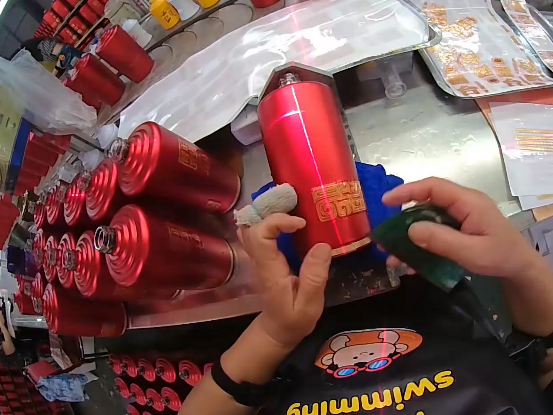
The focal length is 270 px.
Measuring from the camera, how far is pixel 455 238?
0.542 feet

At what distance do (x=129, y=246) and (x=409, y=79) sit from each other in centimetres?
42.9

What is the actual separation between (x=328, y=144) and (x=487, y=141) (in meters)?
0.238

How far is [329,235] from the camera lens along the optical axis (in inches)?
9.01

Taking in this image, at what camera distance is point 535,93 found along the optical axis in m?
0.246

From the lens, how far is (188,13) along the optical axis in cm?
56.0

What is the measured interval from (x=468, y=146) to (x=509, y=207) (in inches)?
3.96

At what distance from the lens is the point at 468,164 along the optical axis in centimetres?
28.6

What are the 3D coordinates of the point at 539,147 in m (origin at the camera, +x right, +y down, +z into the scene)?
(0.351, -0.086, 0.236)

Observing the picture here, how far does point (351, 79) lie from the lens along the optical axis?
37.9 cm

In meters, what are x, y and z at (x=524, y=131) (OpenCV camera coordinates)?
(0.337, -0.112, 0.252)

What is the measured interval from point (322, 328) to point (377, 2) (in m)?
0.527

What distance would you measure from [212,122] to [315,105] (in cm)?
18.7

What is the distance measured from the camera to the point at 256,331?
0.253 metres

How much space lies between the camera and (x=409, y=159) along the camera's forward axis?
0.318m

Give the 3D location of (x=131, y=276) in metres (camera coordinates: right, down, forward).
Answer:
(-0.146, 0.065, 0.235)

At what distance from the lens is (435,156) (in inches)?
12.00

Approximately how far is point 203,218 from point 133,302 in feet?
0.702
